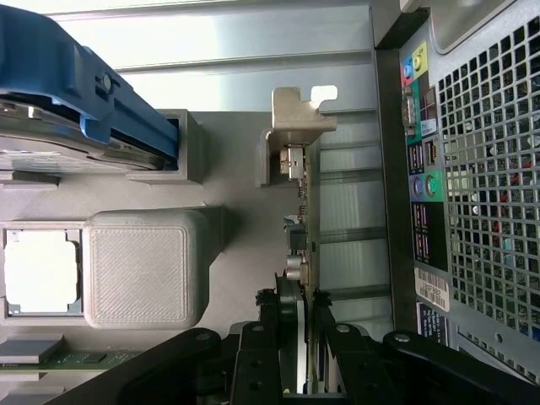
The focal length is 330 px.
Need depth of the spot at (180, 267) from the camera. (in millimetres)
78 mm
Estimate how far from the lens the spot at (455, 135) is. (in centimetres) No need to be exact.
16 cm
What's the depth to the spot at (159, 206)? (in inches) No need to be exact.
9 in
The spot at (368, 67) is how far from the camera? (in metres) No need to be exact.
0.22 m
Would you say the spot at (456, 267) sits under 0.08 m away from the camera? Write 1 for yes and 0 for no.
0
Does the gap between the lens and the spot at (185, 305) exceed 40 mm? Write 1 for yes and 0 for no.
1
